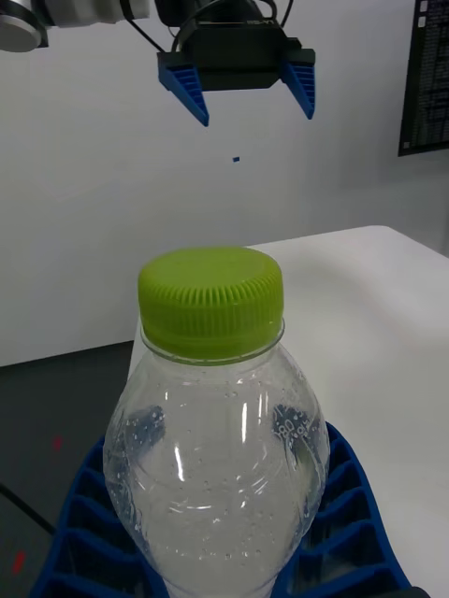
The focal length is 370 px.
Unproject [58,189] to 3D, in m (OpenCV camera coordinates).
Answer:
(-0.674, -0.471, 1.520)

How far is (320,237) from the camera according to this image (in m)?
0.90

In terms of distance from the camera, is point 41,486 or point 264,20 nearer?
point 264,20

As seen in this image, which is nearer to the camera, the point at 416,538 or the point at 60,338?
the point at 416,538

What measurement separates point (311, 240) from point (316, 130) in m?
0.96

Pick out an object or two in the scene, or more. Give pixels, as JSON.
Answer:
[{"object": "cap", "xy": [210, 294]}]

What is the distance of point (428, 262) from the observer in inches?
27.70

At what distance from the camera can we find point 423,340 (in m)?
0.49

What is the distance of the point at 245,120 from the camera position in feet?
5.03

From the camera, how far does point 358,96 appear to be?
1.56m

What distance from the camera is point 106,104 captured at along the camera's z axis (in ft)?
4.65

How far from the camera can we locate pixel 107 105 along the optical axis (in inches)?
55.85

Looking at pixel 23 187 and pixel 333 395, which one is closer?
pixel 333 395

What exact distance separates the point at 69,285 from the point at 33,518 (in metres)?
1.49

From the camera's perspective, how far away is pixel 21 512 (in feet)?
3.79

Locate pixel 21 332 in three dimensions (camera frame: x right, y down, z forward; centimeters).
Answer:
(-96.6, 14.5, 176.9)

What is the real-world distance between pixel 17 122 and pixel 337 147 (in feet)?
4.35

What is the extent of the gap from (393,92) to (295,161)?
19.94 inches
